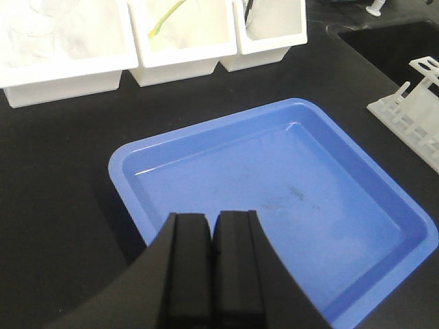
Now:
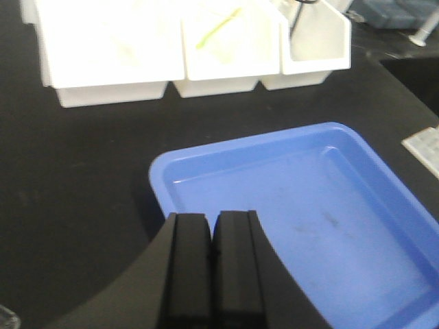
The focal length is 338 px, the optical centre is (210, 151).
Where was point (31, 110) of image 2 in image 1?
out of view
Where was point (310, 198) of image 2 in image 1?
[276, 174]
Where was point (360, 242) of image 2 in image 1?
[327, 212]
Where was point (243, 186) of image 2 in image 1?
[209, 169]
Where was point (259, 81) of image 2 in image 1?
[218, 63]
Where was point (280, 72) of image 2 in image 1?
[239, 53]
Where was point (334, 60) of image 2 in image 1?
[291, 36]
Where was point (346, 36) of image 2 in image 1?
[300, 11]
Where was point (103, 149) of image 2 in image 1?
[59, 146]
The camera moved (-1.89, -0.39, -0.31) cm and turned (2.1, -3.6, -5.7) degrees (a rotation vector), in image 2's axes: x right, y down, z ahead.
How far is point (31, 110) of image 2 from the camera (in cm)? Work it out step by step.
Same point in image 1: out of view, so can't triangulate
Depth by eye ≈ 40.4 cm
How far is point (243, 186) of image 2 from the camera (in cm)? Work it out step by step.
Same point in image 1: (209, 169)
Lens distortion: small
Corrected for the turn = (209, 169) rotated by (-2.1, 3.6, 5.7) degrees = (228, 182)
Shift in x = 228 - 243 = -15 px
Pixels from centre = 228 - 210 = 18 px
Depth = (focal length × move right - pixels from centre × move ahead) / shift = (338 × (-1.89) - 18 × (-0.31)) / (-15) = (-638.82 - (-5.58)) / (-15) = -633.24 / (-15) = 42.2 cm
